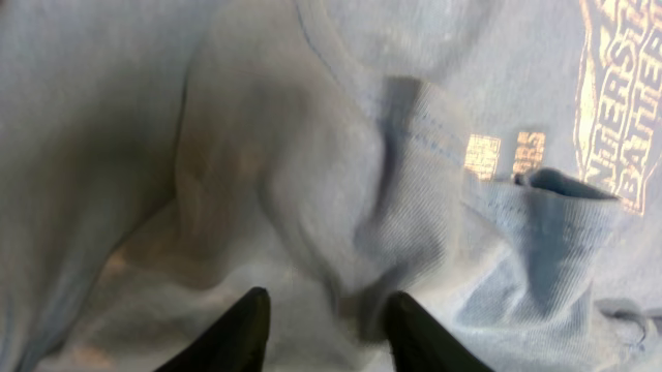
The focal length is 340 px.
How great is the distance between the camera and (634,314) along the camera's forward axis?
0.155 metres

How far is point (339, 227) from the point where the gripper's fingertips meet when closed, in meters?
0.023

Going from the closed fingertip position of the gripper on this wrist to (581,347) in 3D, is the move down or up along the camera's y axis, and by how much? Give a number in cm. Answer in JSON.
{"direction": "down", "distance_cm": 3.2}

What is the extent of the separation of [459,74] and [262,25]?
0.236ft

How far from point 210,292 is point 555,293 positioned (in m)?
0.117

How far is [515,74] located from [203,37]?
0.369 feet

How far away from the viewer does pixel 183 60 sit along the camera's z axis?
10.5cm

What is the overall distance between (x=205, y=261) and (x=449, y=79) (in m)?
0.106

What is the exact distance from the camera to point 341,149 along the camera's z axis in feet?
0.332

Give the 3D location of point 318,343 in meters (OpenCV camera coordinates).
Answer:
(-0.005, 0.054, 0.116)

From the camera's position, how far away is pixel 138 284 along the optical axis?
0.353 ft

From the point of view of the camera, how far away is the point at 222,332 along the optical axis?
6.7 centimetres

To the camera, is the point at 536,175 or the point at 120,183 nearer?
the point at 120,183

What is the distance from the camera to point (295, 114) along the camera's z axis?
0.338ft

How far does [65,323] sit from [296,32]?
120 mm

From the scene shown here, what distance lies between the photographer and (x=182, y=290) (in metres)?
0.107

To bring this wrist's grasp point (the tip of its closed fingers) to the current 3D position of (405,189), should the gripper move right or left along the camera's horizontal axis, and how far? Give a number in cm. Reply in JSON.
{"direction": "right", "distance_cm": 2.3}

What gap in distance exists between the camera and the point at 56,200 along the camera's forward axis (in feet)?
0.327

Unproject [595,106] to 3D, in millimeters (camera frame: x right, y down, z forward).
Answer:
(107, -33, 136)

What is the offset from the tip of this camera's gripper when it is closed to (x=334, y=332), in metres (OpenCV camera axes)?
(0.002, 0.015, 0.018)

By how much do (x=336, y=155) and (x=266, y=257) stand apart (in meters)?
0.039

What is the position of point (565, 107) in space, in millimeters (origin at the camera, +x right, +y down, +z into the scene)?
(93, -32, 133)

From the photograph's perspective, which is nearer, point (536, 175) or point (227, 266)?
point (227, 266)

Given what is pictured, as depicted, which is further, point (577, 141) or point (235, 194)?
point (577, 141)

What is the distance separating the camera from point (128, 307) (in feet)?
0.350
